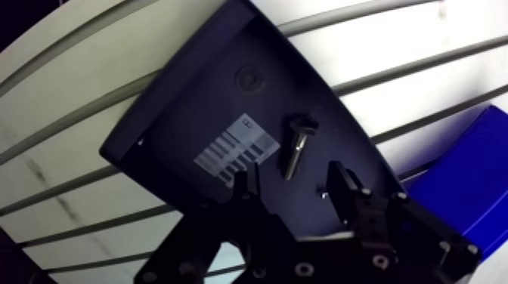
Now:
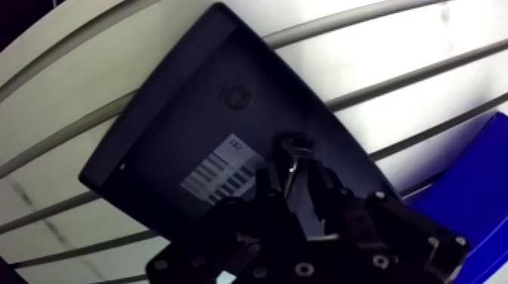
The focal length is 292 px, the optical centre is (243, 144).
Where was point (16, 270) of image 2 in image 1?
[23, 249]
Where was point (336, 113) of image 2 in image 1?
[341, 98]
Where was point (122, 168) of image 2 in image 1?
[140, 144]
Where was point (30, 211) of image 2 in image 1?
[43, 188]
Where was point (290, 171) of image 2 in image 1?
[297, 149]
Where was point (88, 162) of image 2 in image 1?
[110, 136]
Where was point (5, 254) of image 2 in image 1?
[13, 234]
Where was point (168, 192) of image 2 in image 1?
[182, 168]
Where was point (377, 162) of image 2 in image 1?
[377, 146]
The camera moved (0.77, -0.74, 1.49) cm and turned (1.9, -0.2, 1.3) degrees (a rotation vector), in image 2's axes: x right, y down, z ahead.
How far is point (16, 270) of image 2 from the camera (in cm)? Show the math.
In image 1: (23, 249)
Lens distortion: too large to triangulate
Estimated depth: about 24.0 cm
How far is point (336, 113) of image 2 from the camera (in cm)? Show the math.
In image 1: (341, 98)
Lens distortion: too large to triangulate
Estimated depth: about 17.7 cm
